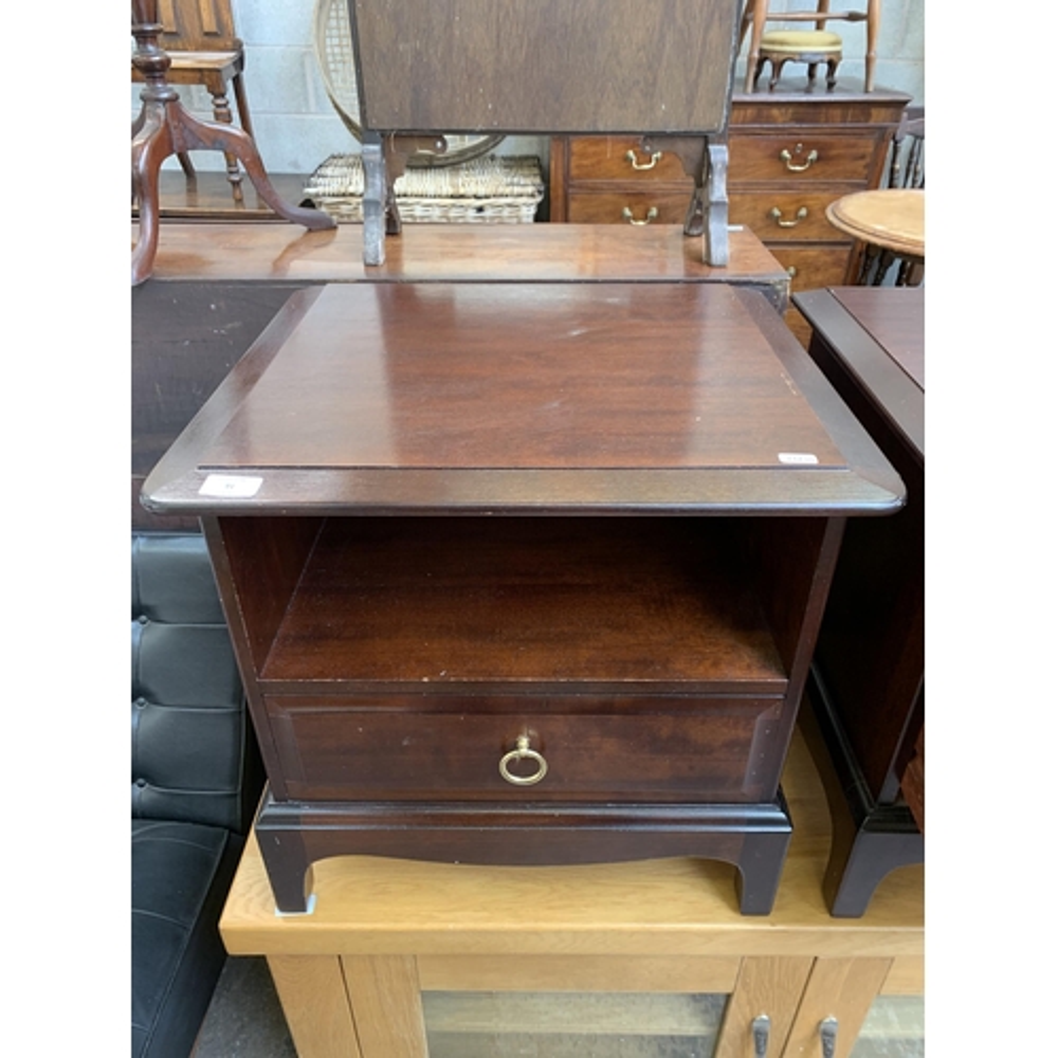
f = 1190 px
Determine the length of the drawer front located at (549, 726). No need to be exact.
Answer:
roughly 40 cm
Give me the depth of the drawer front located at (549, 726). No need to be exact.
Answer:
roughly 95 cm
